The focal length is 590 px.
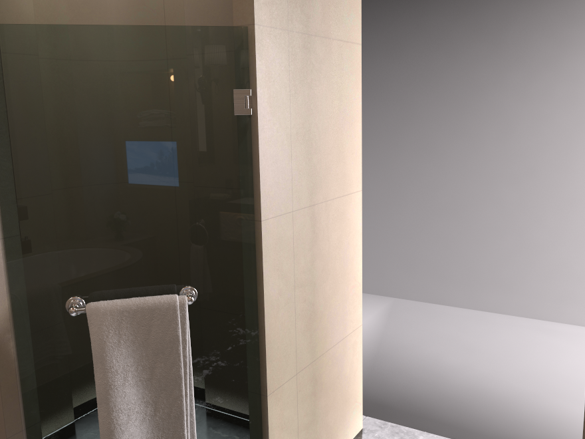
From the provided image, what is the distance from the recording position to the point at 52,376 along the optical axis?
4.34 meters

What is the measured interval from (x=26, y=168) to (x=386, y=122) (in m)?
2.79

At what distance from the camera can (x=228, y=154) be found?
5.30m

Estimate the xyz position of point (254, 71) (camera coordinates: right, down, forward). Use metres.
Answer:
(-0.12, -0.48, 1.89)

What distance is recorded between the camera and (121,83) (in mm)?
5132

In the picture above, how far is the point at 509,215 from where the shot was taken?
167 inches

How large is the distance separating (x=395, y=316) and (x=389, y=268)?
0.51 metres

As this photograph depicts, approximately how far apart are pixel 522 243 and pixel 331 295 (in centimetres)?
230

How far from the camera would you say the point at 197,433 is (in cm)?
471

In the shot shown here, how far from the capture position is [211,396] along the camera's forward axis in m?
4.95

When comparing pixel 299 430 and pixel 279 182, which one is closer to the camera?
pixel 279 182

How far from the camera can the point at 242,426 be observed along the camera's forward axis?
4904 millimetres

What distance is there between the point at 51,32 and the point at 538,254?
4172mm

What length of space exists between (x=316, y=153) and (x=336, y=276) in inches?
21.7

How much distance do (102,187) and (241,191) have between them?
1.17 metres

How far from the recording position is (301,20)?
2100mm

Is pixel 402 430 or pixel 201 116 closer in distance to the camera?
pixel 402 430

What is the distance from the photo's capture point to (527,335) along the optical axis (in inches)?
156

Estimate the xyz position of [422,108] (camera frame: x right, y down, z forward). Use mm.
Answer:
(978, -838, 4426)

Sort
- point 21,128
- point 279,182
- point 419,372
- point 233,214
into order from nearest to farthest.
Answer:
1. point 279,182
2. point 419,372
3. point 21,128
4. point 233,214

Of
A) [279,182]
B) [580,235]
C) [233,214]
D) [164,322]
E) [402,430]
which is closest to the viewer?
[164,322]

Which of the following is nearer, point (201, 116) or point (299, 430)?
point (299, 430)

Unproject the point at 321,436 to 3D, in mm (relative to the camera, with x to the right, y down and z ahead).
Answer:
(122, 911, 2485)
